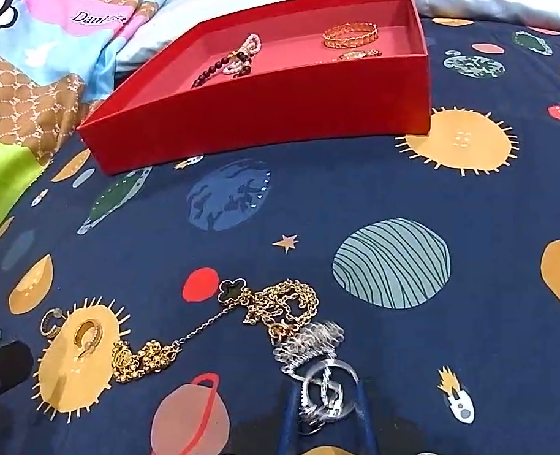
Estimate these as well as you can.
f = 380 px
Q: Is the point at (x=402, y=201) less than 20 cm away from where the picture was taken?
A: Yes
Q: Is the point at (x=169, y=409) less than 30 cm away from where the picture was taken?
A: Yes
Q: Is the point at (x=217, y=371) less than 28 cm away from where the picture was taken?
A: Yes
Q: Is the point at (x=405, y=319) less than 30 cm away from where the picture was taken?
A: Yes
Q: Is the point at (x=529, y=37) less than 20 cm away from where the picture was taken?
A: No
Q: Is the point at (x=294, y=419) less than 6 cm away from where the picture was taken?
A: No
